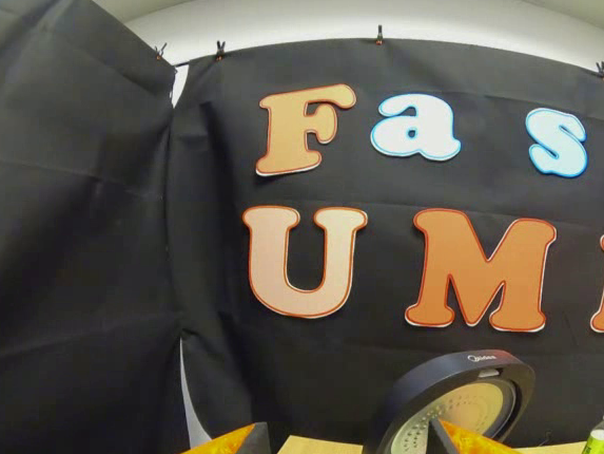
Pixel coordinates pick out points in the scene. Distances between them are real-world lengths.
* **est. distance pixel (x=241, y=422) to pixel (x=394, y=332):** 67.9 cm
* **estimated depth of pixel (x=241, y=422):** 95.9 cm
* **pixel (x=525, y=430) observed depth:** 56.6 cm
